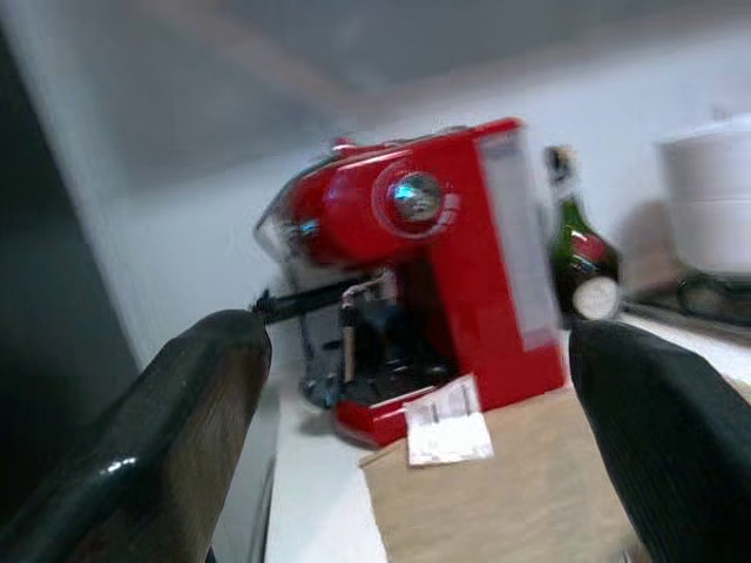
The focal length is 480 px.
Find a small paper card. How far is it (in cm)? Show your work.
Pixel: (444, 428)
Opposite edges: (408, 427), (483, 416)
Size in the image = √((483 − 408)² + (427 − 416)²) = 76 px
Actual size ≈ 7.0 cm
Distance from the camera = focal length × actual size / size in the image = 480 × 7.0 / 76 = 44.2 cm
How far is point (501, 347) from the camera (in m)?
0.45
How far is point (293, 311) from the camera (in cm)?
50.5
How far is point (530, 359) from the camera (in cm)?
45.6
